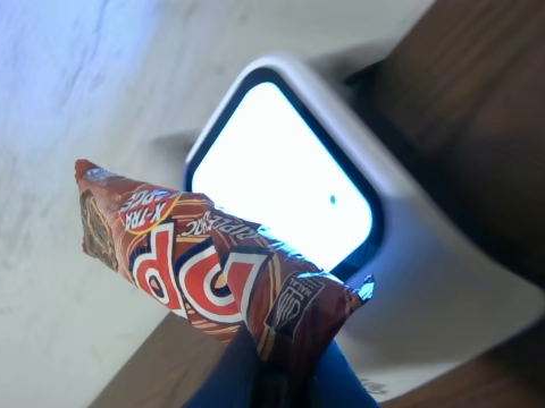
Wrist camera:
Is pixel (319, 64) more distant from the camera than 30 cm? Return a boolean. false
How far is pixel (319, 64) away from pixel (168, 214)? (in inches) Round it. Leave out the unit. 6
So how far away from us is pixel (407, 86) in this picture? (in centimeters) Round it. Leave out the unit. 19
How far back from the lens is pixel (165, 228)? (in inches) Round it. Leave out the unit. 4
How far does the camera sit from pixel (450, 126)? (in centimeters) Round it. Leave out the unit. 16
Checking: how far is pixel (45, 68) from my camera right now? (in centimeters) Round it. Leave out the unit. 18
